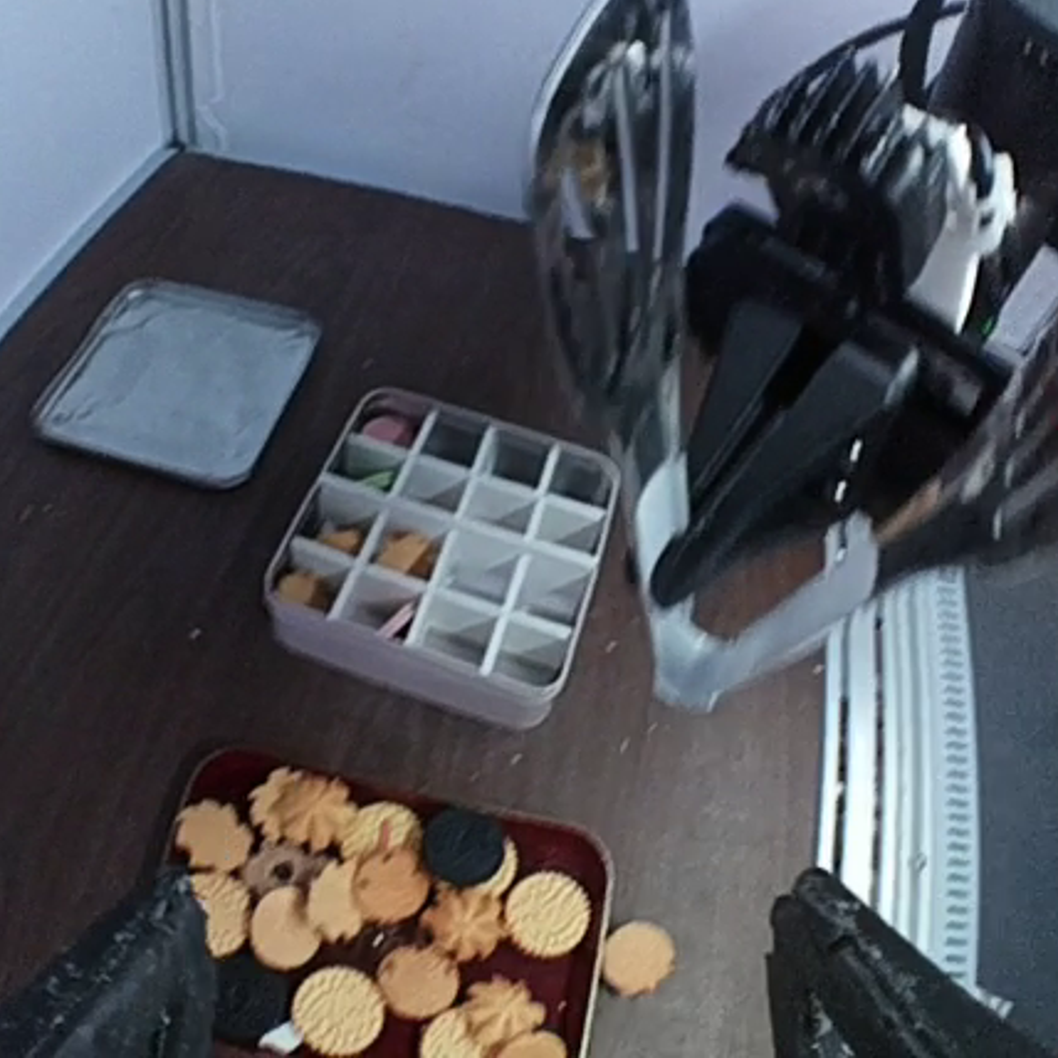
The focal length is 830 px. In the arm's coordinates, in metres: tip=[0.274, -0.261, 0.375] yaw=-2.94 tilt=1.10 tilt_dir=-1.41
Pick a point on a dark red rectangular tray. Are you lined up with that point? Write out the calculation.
Dark red rectangular tray: pixel (547, 846)
Where the gripper would land, going straight down: (424, 1019)
Gap right in the picture: about 0.067 m
Gap up in the picture: about 0.101 m
Picture right, in the arm's axes = (cos(yaw), sin(yaw)) = (cos(-2.94), sin(-2.94)) = (-0.980, -0.200)
Picture up, in the arm's axes = (-sin(yaw), cos(yaw)) = (0.200, -0.980)
Move = gap right * picture right + gap up * picture up = 0.067 * (-0.980, -0.200) + 0.101 * (0.200, -0.980) = (-0.045, -0.112) m
New position = tip + move = (0.274, -0.261) + (-0.045, -0.112) = (0.229, -0.373) m
Distance to move = sqrt((-0.045)^2 + (-0.112)^2) = 0.121 m
Lined up (within 0.02 m)? 0.121 >= 0.02, so no
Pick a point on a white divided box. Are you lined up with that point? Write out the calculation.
White divided box: pixel (515, 503)
Where the gripper would land, going straight down: (424, 1019)
Gap right in the picture: about 0.043 m
Gap up in the picture: about 0.308 m
Picture right, in the arm's axes = (cos(yaw), sin(yaw)) = (cos(-2.94), sin(-2.94)) = (-0.980, -0.200)
Picture up, in the arm's axes = (-sin(yaw), cos(yaw)) = (0.200, -0.980)
Move = gap right * picture right + gap up * picture up = 0.043 * (-0.980, -0.200) + 0.308 * (0.200, -0.980) = (0.019, -0.310) m
New position = tip + move = (0.274, -0.261) + (0.019, -0.310) = (0.293, -0.571) m
Distance to move = sqrt(0.019^2 + (-0.310)^2) = 0.311 m
Lined up (within 0.02 m)? 0.311 >= 0.02, so no
